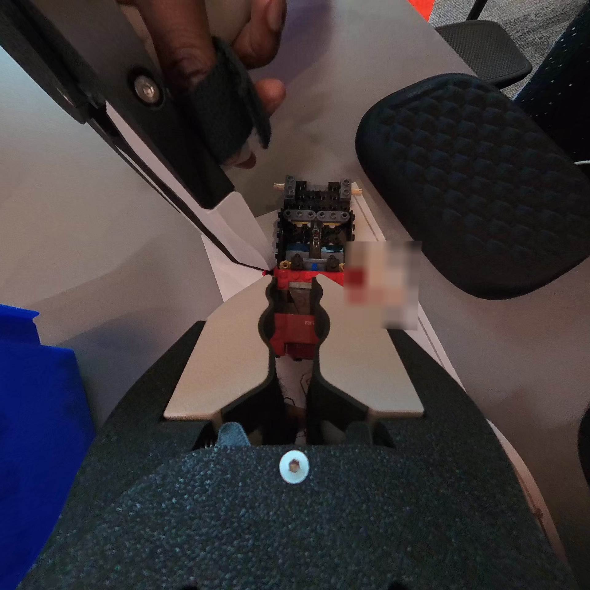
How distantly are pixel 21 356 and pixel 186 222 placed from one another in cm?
12.4

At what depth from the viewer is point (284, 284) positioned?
15.4 cm

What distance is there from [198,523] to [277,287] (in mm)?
119

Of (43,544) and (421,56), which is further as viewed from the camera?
(421,56)

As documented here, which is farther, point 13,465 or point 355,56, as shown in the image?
point 355,56

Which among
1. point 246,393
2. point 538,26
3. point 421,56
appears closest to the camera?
point 246,393

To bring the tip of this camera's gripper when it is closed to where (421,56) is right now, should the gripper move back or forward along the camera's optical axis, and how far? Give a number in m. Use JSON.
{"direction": "forward", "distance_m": 0.089}

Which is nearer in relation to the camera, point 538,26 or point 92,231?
point 92,231

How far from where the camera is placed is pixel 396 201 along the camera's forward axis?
18.6cm

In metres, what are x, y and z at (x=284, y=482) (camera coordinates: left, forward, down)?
(0.002, 0.048, 0.036)

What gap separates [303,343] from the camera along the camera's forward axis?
0.14 metres

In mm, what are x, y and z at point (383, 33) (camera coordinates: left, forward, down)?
(-86, 242, -255)

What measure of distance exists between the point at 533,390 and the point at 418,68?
0.28 metres

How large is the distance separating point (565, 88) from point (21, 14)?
1.091 feet

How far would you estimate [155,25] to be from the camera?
0.08 m

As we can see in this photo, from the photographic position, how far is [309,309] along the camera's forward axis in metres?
0.15

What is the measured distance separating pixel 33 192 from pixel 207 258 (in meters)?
0.16

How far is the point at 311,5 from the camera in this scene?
9.95 inches

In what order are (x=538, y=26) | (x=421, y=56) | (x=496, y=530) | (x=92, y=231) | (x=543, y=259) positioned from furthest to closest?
(x=538, y=26), (x=421, y=56), (x=92, y=231), (x=543, y=259), (x=496, y=530)

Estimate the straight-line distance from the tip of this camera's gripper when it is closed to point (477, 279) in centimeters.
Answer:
12.5

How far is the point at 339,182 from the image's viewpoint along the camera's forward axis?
0.613 feet

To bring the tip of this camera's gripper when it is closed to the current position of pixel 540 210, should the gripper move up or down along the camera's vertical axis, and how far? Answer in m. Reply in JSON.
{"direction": "up", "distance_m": 0.050}

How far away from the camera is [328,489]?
1.83 inches

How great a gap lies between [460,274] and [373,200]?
8.5cm

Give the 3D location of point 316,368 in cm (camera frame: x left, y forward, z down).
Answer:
(-0.6, 7.5, 2.2)

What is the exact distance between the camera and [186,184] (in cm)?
8.8

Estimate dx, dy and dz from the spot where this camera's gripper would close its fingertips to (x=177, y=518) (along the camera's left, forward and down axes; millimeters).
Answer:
(20, -101, 48)
